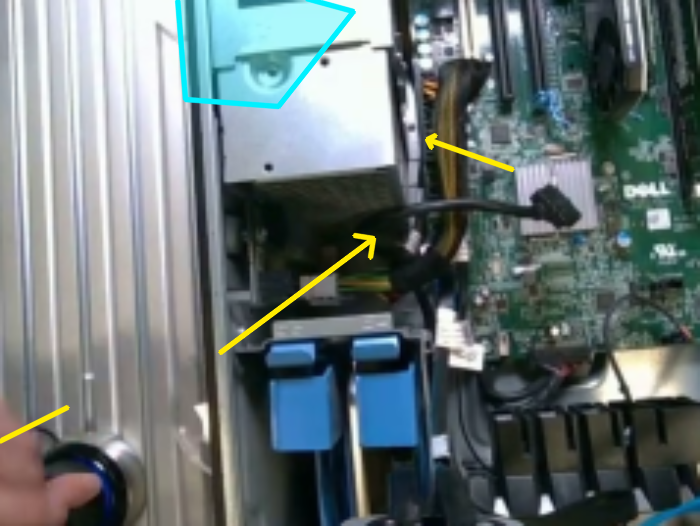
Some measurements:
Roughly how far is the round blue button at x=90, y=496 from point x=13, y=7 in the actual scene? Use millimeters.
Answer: 349 mm.
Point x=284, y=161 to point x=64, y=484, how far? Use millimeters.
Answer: 233 mm.
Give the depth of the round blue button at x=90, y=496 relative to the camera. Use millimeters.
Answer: 330 mm.
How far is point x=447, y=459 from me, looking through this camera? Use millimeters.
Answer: 250 mm.
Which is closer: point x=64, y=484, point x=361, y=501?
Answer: Point x=361, y=501.
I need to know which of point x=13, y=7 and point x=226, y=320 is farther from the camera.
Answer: Point x=13, y=7.
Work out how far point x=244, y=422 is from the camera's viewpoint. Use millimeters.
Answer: 208 mm.
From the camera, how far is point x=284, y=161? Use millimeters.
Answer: 205 mm.
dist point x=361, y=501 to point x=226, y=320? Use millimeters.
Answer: 83 mm.
